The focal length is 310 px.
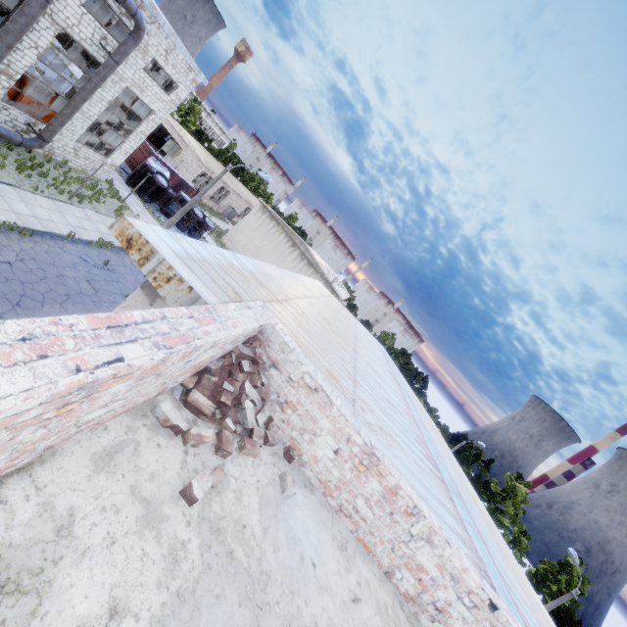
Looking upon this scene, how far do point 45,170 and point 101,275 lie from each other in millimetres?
8740

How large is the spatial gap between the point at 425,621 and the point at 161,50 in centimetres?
2832

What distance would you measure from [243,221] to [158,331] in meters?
42.7

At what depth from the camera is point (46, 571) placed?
52.5 inches

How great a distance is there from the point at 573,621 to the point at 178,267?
3364cm

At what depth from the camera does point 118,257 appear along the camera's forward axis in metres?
19.5

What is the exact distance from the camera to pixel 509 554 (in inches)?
401

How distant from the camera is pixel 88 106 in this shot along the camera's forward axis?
19.9 m

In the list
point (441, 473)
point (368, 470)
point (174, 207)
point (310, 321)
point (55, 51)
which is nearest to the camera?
point (368, 470)

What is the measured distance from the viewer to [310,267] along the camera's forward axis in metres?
40.9

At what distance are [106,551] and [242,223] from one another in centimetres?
4308

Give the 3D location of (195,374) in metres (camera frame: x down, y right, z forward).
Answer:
(0.57, -1.09, 2.91)

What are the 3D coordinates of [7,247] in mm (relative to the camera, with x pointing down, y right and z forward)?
(-2755, -12756, 13062)

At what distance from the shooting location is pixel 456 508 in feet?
18.2

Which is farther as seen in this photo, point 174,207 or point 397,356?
point 397,356

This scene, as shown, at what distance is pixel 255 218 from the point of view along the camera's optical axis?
41438 mm

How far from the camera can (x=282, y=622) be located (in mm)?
2092

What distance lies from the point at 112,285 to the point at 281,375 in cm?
1736

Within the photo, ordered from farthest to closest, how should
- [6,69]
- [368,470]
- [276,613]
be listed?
[6,69] > [368,470] > [276,613]

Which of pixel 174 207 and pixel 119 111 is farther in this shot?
pixel 174 207

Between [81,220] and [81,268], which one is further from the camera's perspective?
[81,220]

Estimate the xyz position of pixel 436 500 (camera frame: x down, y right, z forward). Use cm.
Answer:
(301, 199, 506)

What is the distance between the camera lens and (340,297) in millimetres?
39969
